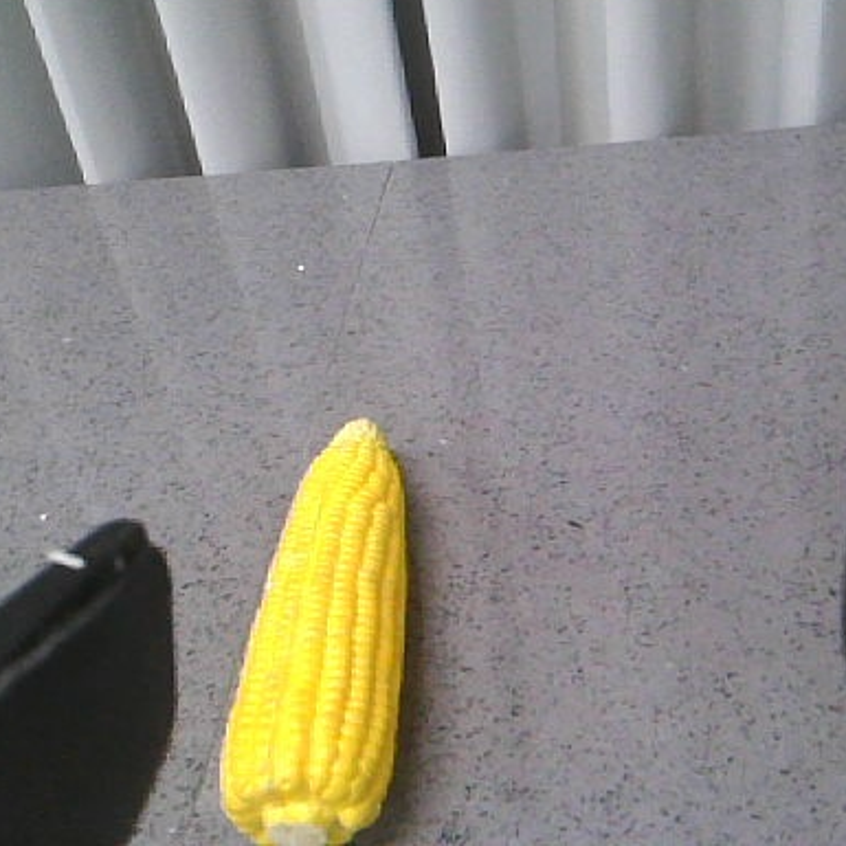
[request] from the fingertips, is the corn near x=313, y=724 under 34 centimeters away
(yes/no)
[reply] Yes
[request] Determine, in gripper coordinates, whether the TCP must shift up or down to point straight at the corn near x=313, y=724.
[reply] Down
